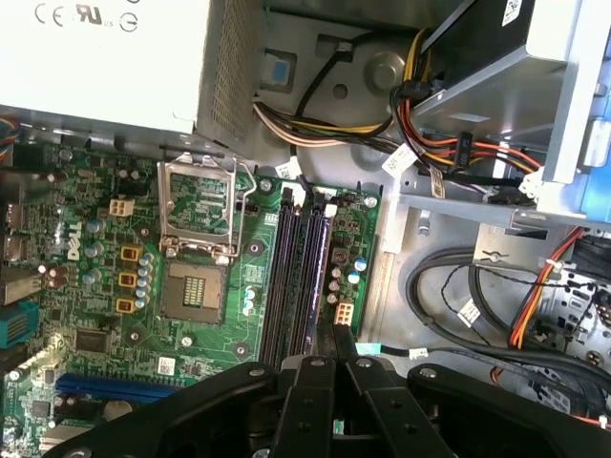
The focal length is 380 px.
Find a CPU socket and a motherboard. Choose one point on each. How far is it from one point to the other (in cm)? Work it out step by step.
CPU socket: at (194, 286), depth: about 26.0 cm
Motherboard: at (156, 276), depth: about 25.8 cm
Gap across the image: about 2.7 cm
Depth gap = 26.0 - 25.8 = 0.2 cm
Total distance = sqrt(gap across the image^2 + depth gap^2) = sqrt(2.7^2 + 0.2^2) = 2.7 cm
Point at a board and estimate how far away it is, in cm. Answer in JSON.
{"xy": [86, 338], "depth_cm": 26.1}
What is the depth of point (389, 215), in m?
0.266
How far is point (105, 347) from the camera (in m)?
0.263
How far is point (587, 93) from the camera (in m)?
0.105
